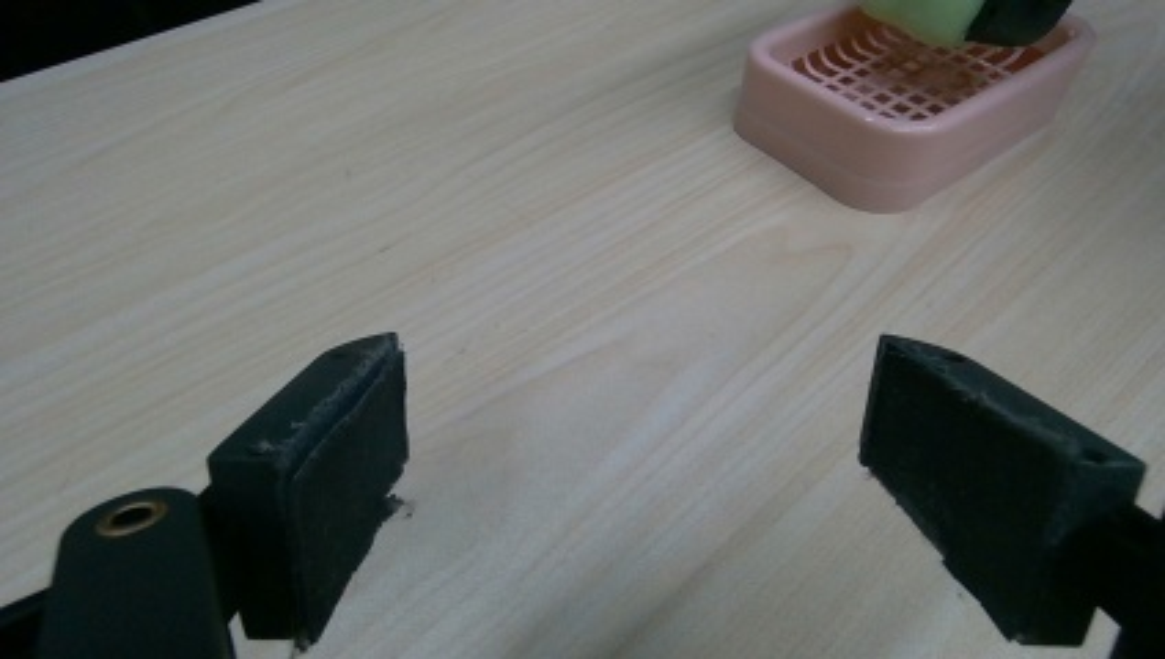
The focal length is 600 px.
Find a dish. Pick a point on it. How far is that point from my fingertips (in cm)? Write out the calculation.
Where the fingertips would meet: pixel (633, 369), depth ≈ 11.4 cm
Dish: pixel (891, 152), depth ≈ 20.3 cm
Ahead = object depth − fingertip depth = 20.3 − 11.4 = 8.9 cm
Right of the fingertips ≈ 9.6 cm
Down from the fingertips ≈ -6.8 cm
Straight-line distance = √(ahead² + right² + down²) = √(8.9² + 9.6² + (-6.8)²) = 14.8 cm
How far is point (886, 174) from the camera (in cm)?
20.9
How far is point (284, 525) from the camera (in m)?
0.065
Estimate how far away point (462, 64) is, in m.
0.297
